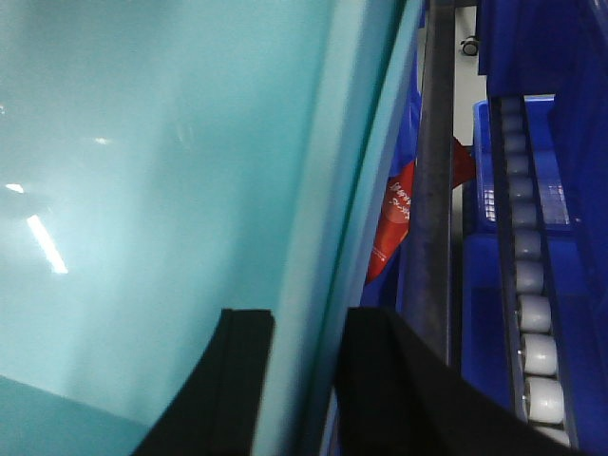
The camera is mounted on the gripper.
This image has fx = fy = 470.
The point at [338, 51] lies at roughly 12.5 centimetres from the camera.
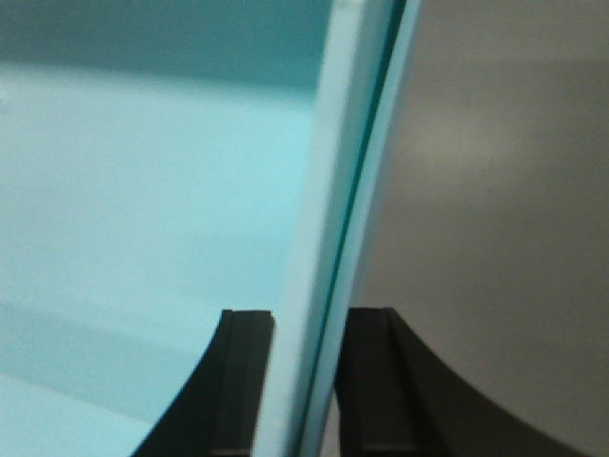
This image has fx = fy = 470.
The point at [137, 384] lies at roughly 22.6 centimetres from the camera.
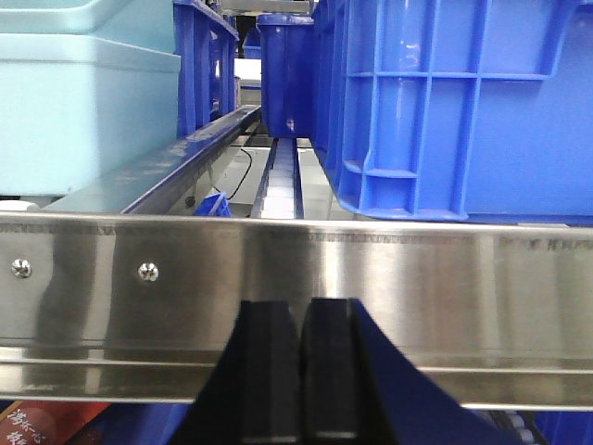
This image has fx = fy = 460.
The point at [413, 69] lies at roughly 25.3 centimetres from the camera.
